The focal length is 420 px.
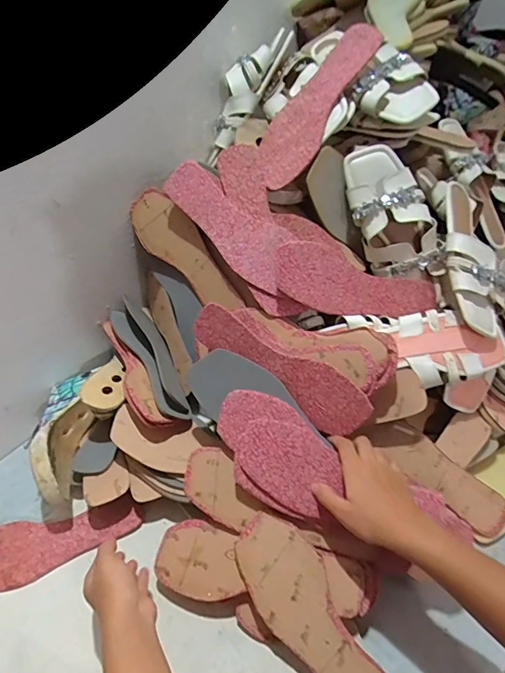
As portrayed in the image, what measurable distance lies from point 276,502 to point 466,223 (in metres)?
0.494

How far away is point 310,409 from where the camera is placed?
1.706 ft

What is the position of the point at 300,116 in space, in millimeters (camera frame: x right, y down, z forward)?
(66, -303, 576)

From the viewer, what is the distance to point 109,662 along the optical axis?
0.343 metres

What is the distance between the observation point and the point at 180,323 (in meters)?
0.636

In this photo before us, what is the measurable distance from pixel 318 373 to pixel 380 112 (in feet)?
1.186

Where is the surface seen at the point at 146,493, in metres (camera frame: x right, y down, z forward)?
(-0.143, 0.212, 0.563)

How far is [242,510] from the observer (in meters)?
0.499

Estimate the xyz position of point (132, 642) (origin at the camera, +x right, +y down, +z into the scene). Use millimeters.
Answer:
(-101, 257, 351)

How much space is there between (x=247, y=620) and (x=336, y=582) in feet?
0.374

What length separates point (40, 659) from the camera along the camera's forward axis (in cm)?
46.4

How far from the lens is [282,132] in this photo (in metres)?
0.581

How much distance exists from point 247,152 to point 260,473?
41.9 cm

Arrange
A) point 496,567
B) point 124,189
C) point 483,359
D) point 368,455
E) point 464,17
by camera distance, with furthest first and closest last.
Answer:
point 464,17 → point 124,189 → point 483,359 → point 368,455 → point 496,567

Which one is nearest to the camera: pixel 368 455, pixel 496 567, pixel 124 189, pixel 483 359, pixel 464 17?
pixel 496 567

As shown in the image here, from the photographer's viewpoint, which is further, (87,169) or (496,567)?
(87,169)

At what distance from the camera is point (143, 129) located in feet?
2.009

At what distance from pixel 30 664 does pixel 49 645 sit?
0.024 metres

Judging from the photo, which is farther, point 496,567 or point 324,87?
point 324,87

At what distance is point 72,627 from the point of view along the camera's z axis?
0.482 meters

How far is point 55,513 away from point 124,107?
0.580m

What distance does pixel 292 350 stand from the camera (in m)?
0.534

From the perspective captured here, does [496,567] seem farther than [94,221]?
No
